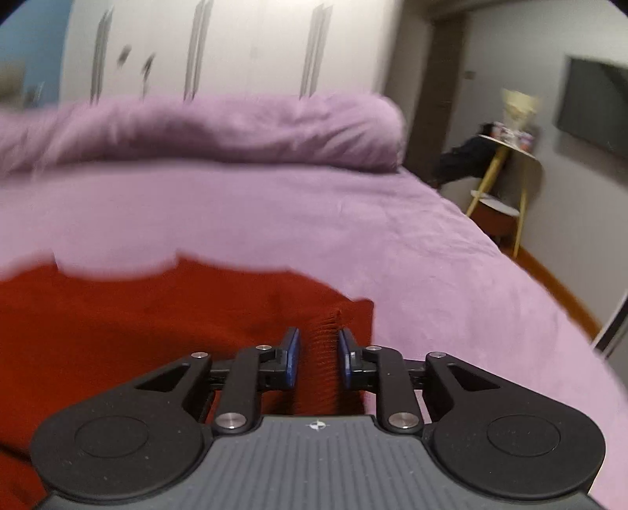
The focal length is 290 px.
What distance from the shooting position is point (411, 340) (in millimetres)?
217

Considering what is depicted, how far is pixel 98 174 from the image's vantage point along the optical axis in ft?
1.636

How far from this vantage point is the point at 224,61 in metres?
1.509

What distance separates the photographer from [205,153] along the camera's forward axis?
612 millimetres

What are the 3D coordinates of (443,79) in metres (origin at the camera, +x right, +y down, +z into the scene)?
(1.397, -2.066, 2.524)

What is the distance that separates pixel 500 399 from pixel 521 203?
6.916 feet

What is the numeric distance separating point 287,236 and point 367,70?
6.224 feet

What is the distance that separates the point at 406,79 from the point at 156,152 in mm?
3524

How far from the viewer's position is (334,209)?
0.427 meters

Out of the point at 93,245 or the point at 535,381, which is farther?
the point at 93,245

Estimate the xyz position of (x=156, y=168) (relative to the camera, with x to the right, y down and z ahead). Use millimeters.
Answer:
(-349, -214, 546)

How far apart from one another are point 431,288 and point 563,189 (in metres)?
1.833

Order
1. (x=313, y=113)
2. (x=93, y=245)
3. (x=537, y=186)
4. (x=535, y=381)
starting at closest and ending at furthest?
(x=535, y=381), (x=93, y=245), (x=313, y=113), (x=537, y=186)

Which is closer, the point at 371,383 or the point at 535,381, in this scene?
the point at 371,383

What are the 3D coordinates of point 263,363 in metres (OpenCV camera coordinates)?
(-0.018, 0.032, 0.094)

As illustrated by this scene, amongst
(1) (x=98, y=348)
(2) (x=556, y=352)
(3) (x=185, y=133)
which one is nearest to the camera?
(1) (x=98, y=348)

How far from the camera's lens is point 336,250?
0.325 m

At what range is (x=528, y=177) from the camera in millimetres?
1572

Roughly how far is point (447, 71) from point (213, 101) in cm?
300.9

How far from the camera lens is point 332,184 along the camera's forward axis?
541 mm

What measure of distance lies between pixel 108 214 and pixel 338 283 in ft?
1.115

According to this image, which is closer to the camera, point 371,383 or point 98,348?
point 371,383

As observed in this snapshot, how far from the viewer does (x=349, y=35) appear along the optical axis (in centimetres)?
150.4
